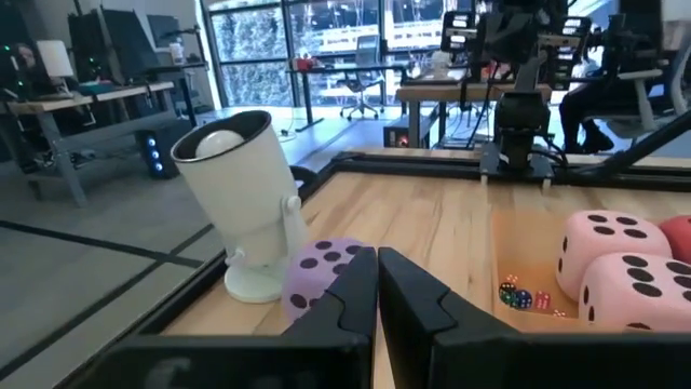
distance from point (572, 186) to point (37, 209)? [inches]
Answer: 150.2 inches.
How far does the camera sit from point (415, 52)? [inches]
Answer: 174.5 inches.
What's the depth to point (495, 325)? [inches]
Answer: 2.4 inches.
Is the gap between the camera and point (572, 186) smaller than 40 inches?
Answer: Yep.
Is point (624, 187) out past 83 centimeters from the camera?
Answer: Nope.
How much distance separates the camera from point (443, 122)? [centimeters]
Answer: 284.2 centimeters.
